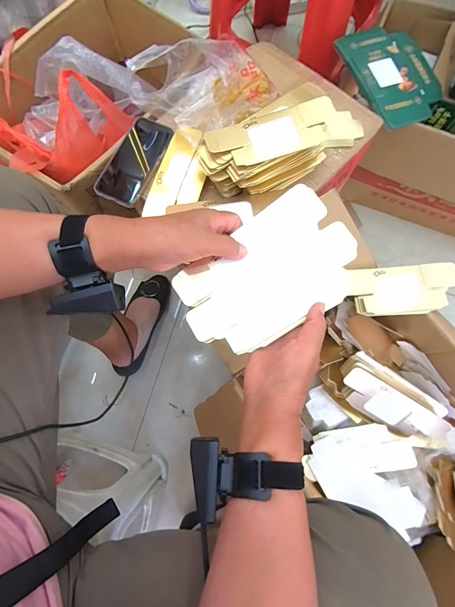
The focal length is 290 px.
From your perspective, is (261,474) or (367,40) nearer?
(261,474)

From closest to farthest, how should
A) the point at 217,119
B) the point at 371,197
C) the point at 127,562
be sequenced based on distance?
the point at 127,562
the point at 217,119
the point at 371,197

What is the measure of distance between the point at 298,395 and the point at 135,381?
0.542m

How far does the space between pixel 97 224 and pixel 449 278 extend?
0.556 metres

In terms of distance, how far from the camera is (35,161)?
551mm

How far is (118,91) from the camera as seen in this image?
57.0 centimetres

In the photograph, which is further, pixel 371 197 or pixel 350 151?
pixel 371 197

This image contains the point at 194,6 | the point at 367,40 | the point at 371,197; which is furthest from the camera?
the point at 194,6

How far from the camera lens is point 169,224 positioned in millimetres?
301

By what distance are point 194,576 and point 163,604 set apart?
0.115 feet

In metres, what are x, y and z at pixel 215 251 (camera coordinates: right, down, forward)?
(-0.014, -0.058, 0.327)

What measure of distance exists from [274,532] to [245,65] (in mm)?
645

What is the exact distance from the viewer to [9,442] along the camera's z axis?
1.147 ft

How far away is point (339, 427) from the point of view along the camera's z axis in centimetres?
58.9

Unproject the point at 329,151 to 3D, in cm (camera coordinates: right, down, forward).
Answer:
(17.6, -26.3, 50.8)

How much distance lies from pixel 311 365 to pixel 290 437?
71 mm

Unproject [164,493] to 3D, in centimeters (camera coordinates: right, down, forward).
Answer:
(-14.6, 43.9, 68.6)

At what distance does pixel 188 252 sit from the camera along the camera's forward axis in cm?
31.3

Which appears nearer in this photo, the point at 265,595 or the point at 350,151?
the point at 265,595

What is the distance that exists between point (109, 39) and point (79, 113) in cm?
36.8

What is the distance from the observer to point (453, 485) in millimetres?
544

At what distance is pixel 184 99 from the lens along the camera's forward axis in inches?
20.71

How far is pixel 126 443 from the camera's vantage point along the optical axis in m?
0.695
